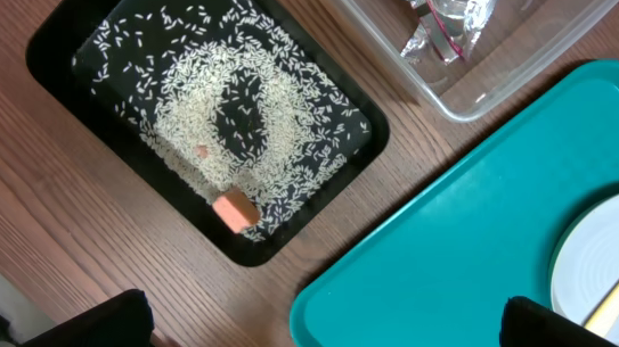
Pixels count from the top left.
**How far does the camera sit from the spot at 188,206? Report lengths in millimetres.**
354 millimetres

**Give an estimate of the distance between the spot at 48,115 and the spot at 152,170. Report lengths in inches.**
4.4 inches

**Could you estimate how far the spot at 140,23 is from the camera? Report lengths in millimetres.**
341 millimetres

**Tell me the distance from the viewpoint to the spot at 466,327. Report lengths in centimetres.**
37.6 centimetres

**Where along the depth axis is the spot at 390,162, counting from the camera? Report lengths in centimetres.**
35.5 centimetres

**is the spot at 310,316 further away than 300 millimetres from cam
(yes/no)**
Yes

